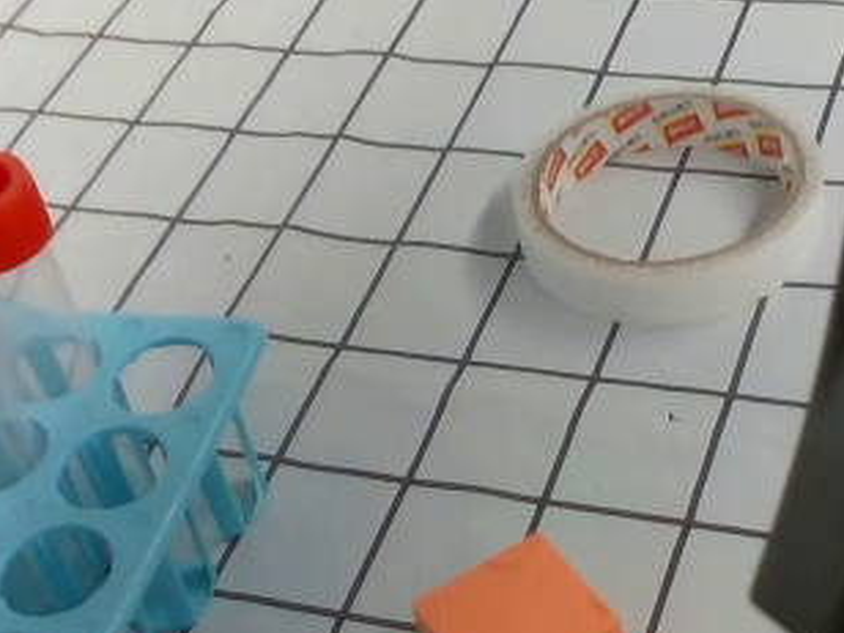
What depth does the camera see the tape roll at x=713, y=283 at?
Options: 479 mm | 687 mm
479 mm
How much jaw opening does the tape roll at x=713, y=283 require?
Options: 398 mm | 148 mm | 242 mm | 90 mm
90 mm
